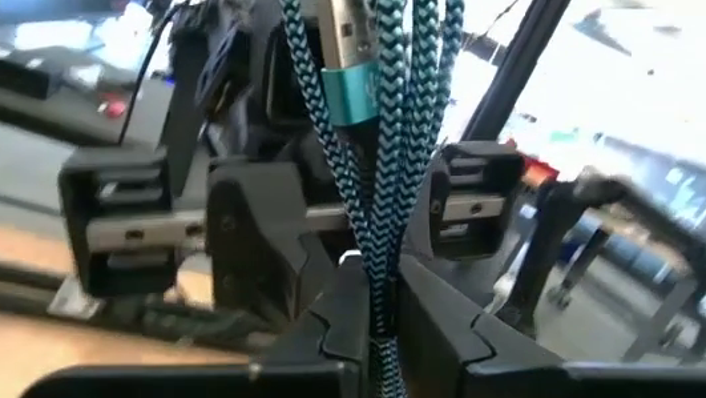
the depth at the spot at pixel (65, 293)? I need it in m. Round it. 0.55 metres.
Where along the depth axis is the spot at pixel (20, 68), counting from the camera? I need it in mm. 740 millimetres.
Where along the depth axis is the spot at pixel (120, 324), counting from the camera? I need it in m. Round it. 0.55 metres.
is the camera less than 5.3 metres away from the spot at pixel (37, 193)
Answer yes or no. Yes.
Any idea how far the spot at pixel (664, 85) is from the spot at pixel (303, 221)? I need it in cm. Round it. 465 centimetres.
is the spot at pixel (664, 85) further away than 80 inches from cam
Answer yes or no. Yes.
